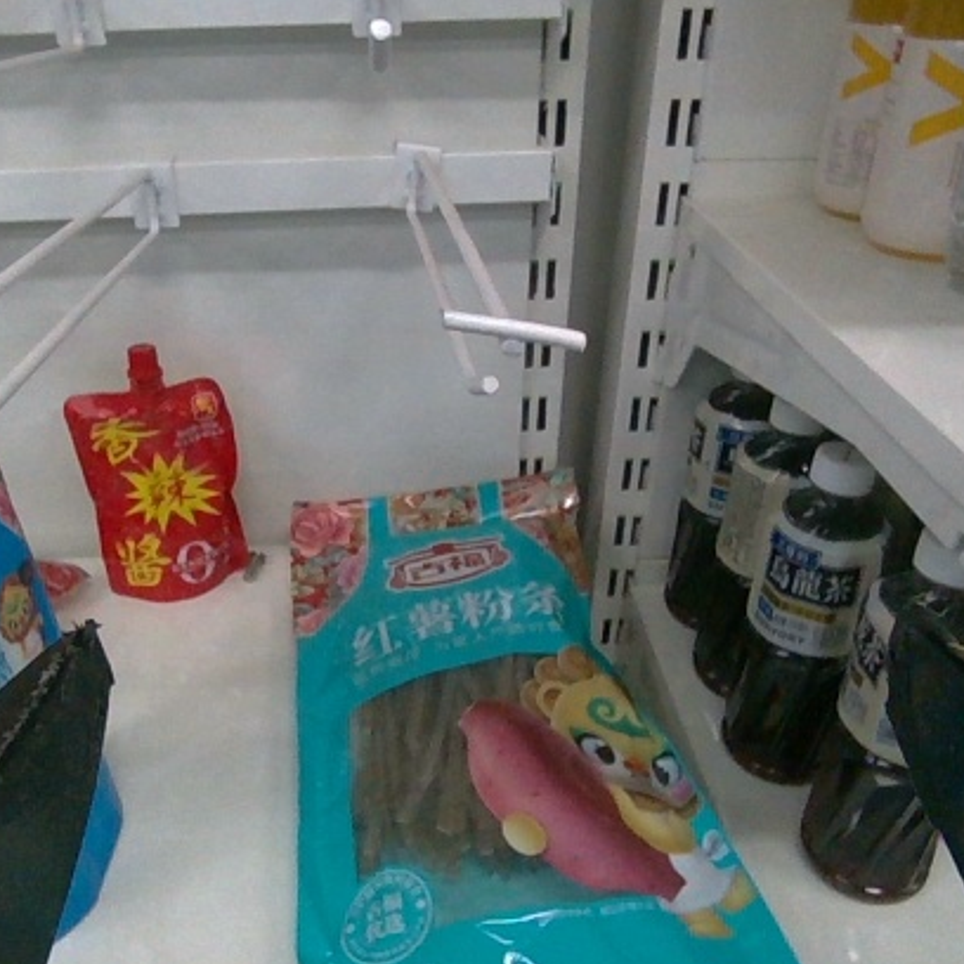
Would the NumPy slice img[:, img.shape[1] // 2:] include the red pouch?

no

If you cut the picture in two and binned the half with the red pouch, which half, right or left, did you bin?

left

